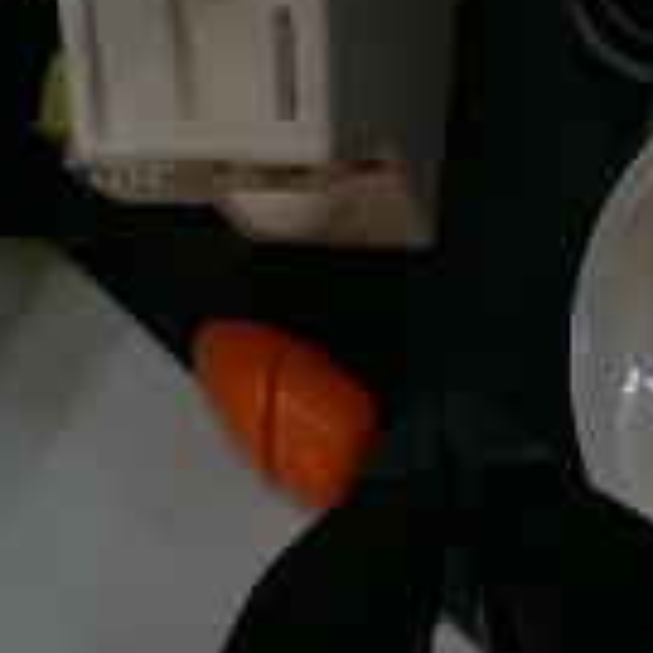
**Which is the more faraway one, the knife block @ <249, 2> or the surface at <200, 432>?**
surface at <200, 432>

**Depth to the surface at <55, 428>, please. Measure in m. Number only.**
0.298

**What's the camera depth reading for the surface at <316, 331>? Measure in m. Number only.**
0.264

